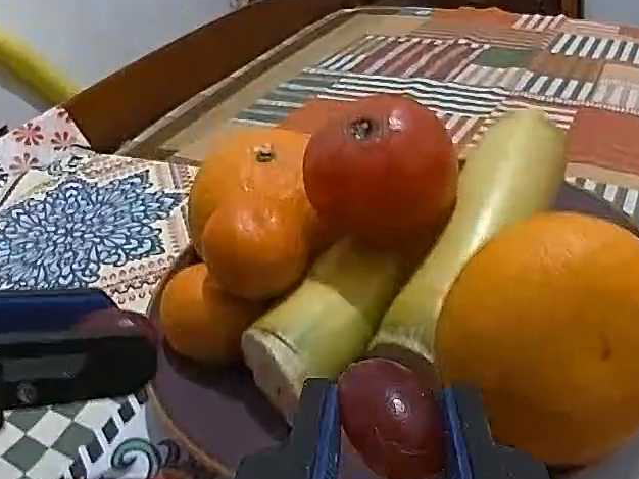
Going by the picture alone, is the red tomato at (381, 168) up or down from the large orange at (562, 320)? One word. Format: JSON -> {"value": "up"}
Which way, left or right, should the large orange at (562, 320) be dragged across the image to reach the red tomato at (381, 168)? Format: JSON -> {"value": "left"}
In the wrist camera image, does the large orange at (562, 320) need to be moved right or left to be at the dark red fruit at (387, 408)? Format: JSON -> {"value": "left"}
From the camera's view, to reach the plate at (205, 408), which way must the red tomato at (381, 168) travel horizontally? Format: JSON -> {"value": "left"}
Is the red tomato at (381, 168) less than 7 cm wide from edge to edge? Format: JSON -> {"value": true}
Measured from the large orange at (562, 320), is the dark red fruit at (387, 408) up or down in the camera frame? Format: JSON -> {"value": "down"}
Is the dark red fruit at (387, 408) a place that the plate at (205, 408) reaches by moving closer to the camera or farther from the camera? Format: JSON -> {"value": "closer"}
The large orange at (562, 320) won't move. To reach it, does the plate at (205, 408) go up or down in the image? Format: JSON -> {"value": "up"}
